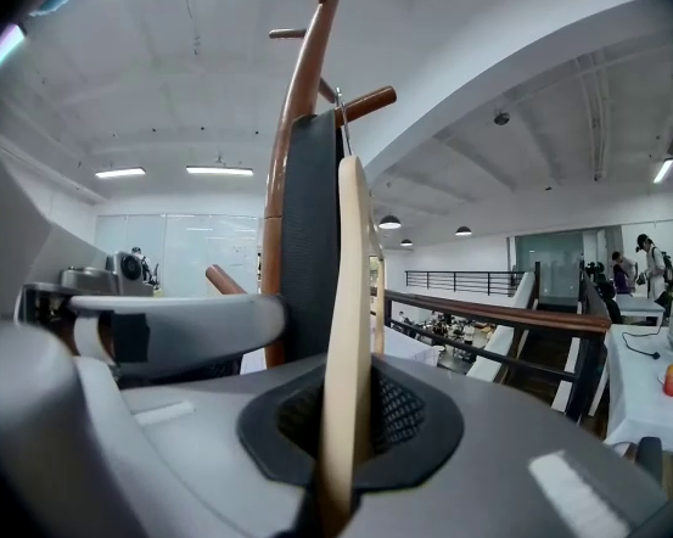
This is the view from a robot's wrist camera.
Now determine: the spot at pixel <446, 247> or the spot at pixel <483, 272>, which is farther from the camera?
the spot at pixel <446, 247>
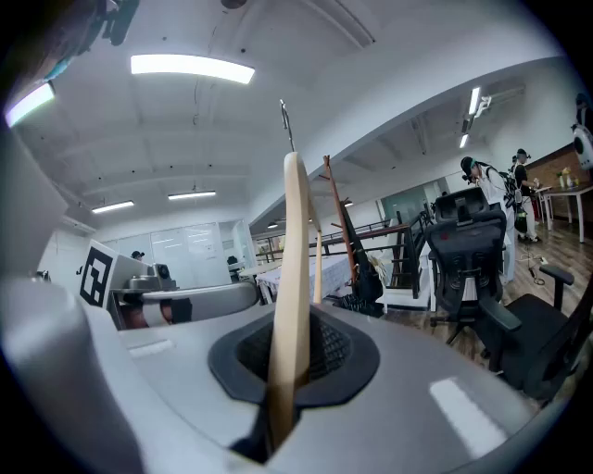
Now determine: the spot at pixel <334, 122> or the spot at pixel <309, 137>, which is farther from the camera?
the spot at pixel <309, 137>
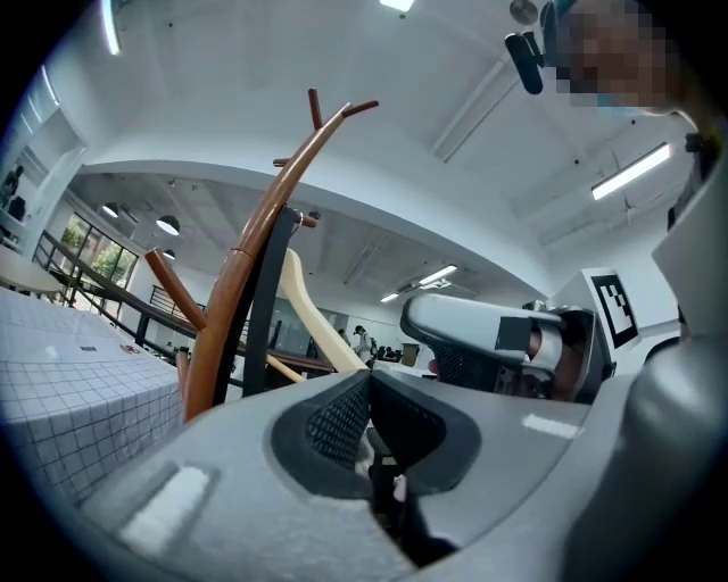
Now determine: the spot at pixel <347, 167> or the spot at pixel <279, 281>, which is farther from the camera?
the spot at pixel <347, 167>
